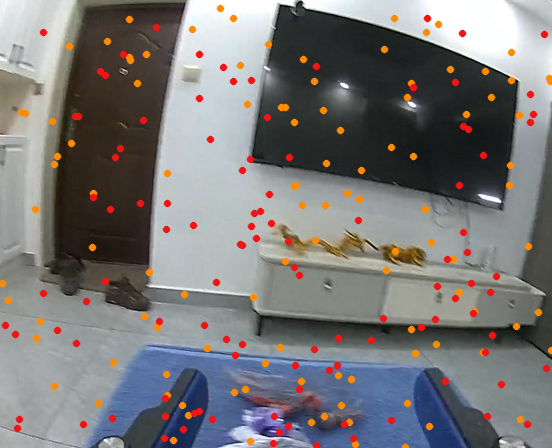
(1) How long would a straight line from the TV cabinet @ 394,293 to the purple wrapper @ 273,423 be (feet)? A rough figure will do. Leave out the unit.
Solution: 5
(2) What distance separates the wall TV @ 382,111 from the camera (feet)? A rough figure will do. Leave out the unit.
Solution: 6
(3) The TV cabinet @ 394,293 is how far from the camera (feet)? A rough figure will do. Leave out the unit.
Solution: 6
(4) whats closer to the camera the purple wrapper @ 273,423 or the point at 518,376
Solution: purple wrapper @ 273,423
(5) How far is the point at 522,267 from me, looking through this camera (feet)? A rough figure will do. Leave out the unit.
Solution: 7
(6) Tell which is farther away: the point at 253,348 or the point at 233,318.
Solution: point at 233,318
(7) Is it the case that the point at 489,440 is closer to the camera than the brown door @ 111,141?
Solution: Yes.
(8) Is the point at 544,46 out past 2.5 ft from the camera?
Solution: Yes.
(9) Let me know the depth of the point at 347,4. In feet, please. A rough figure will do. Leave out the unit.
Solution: 6
